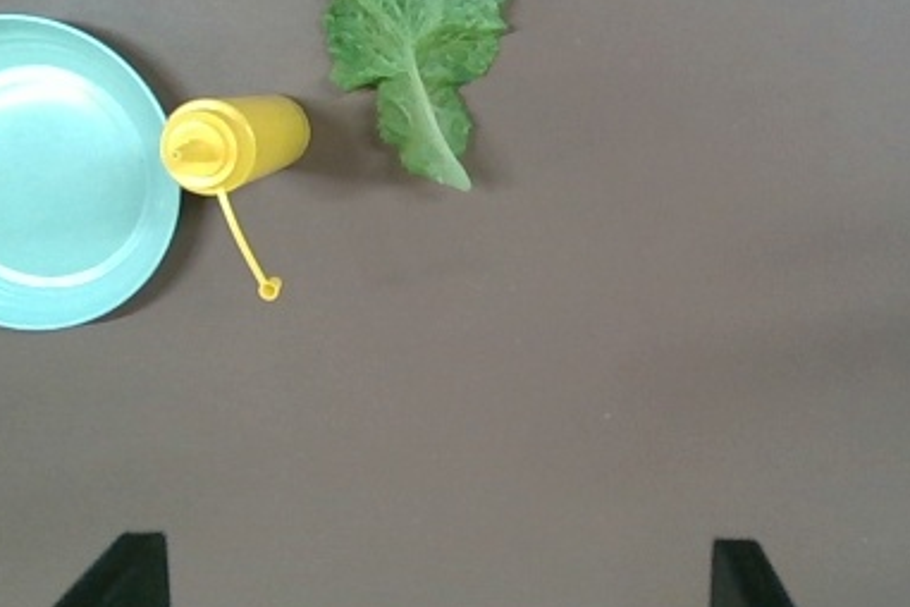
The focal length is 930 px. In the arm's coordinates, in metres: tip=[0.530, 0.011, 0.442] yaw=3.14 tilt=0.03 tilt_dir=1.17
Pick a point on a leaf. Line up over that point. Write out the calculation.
Leaf: at (416, 27)
Spot straight below the gripper: (495, 216)
Error right in the image ≈ -0.045 m
Error up in the image ≈ 0.120 m
Image right, in the arm's axes = (cos(yaw), sin(yaw)) = (cos(3.14), sin(3.14)) = (-1.000, 0.002)
Image up, in the arm's axes = (-sin(yaw), cos(yaw)) = (-0.002, -1.000)
Move = error right * image right + error up * image up = -0.045 * (-1.000, 0.002) + 0.120 * (-0.002, -1.000) = (0.045, -0.120) m
Target = tip + move = (0.530, 0.011) + (0.045, -0.120) = (0.575, -0.109) m
Length of the move = sqrt(0.045^2 + (-0.120)^2) = 0.128 m
Lined up already (within 0.02 m)? 0.128 >= 0.02, so no
